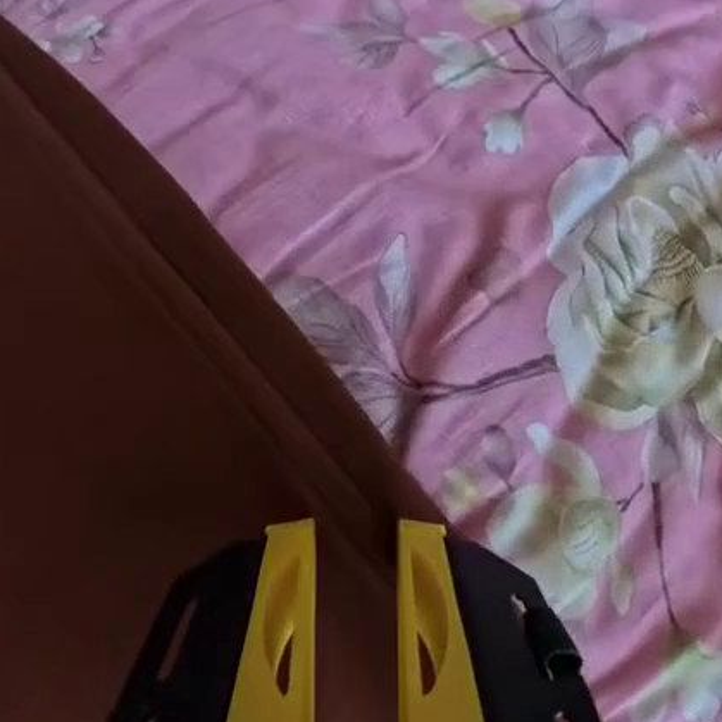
Question: Q: distance between the surface at (645, 629) and the surface at (638, 281) (inches)? Reply in plain English.
Answer: Approximately 5.8 inches.

Question: Check: the surface at (645, 629) nearer than 10 inches to camera? Answer yes or no.
Answer: Yes.

Question: Find the distance between the surface at (638, 281) and the camera. In inches, please. Reply in plain English.
Answer: Approximately 7.9 inches.

Question: How far from the camera would you say the surface at (691, 226) is (inches)? Reply in plain English.
Answer: The surface at (691, 226) sits about 8.1 inches away.

